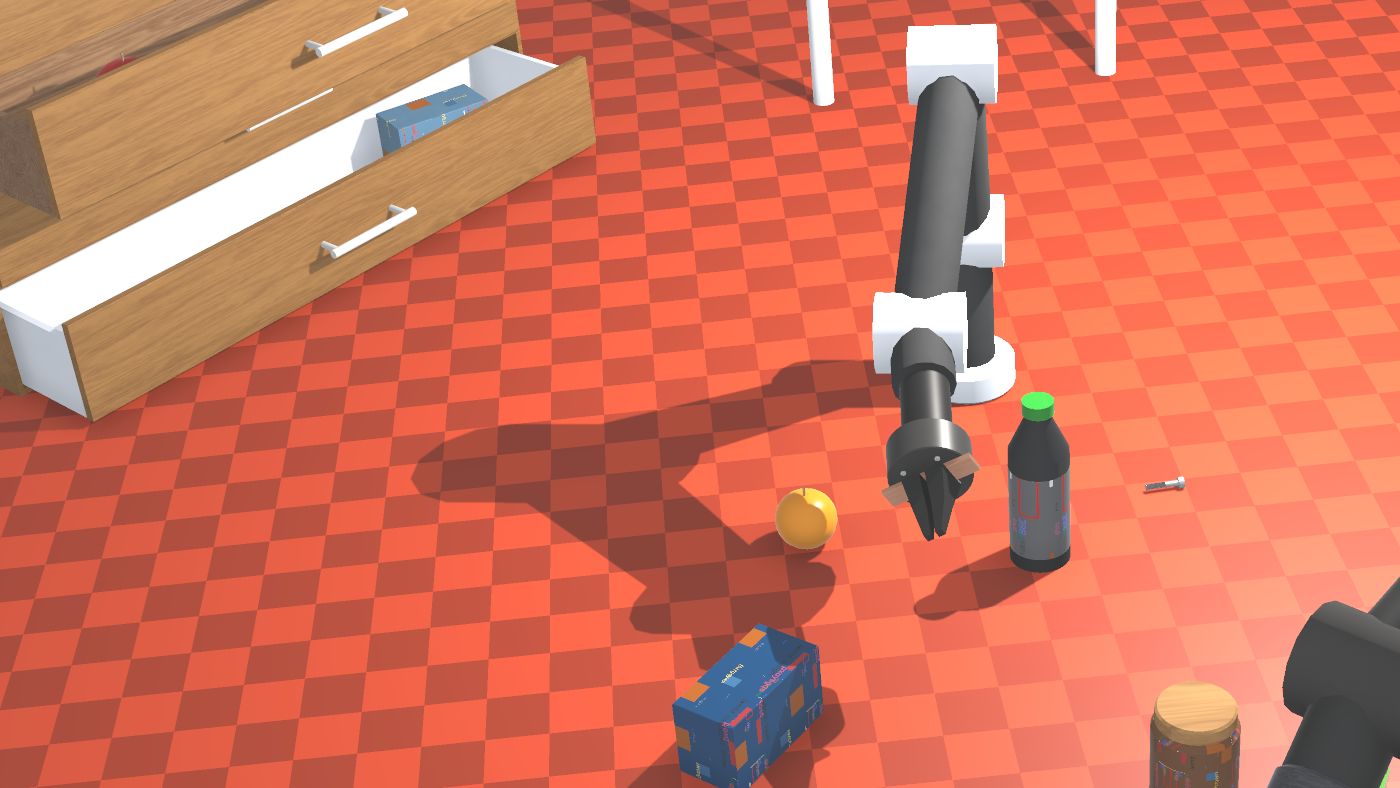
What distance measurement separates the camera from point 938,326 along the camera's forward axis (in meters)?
2.121

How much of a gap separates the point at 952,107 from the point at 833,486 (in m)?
0.416

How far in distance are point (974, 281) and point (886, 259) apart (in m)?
0.348

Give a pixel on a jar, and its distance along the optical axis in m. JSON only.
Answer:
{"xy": [1194, 738], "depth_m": 1.817}

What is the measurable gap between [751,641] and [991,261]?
21.84 inches

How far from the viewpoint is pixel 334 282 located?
279.1 centimetres

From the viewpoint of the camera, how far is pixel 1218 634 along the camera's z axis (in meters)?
2.110

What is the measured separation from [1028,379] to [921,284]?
395mm

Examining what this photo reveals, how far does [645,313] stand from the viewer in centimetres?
269.3

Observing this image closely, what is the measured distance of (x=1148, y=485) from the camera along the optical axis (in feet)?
7.550

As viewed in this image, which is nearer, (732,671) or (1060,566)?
(732,671)

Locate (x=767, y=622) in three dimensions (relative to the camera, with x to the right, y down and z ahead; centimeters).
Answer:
(6.3, 21.5, 218.5)

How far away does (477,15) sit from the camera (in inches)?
108.92

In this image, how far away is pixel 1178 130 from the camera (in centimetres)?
296.0

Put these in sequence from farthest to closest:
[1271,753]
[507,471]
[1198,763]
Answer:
1. [507,471]
2. [1271,753]
3. [1198,763]

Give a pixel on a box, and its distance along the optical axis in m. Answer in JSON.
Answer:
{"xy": [748, 708], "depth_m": 1.965}

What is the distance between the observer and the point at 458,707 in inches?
83.51

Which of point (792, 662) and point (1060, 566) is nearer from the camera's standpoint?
point (792, 662)

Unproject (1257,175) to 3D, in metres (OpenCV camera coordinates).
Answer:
(0.680, -0.267, 2.840)
